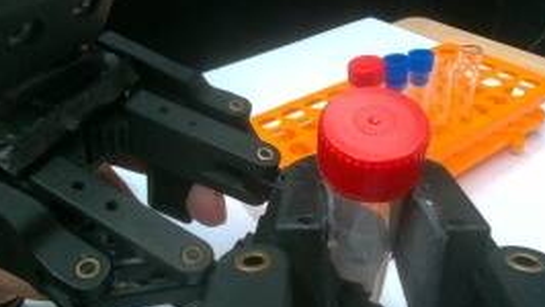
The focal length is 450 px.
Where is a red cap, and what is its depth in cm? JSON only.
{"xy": [371, 144], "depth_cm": 6.5}
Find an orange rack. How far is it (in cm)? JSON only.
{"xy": [505, 115], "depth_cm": 33.8}
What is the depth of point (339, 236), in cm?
8.5
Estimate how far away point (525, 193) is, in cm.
33.5
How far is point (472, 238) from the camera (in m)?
0.073
